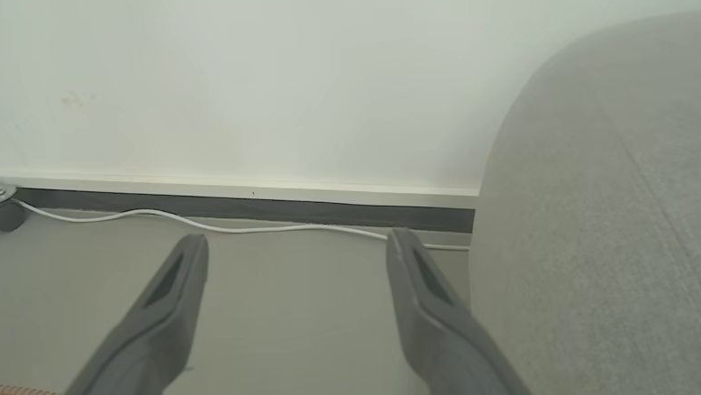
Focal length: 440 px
nearer to lens (pixel (216, 387) / pixel (470, 231)) - Pixel (216, 387)
nearer to lens (pixel (54, 352) / pixel (22, 268)) - Pixel (54, 352)
nearer to lens (pixel (569, 345) / pixel (113, 293)) - Pixel (569, 345)
pixel (402, 181) depth - 655 millimeters
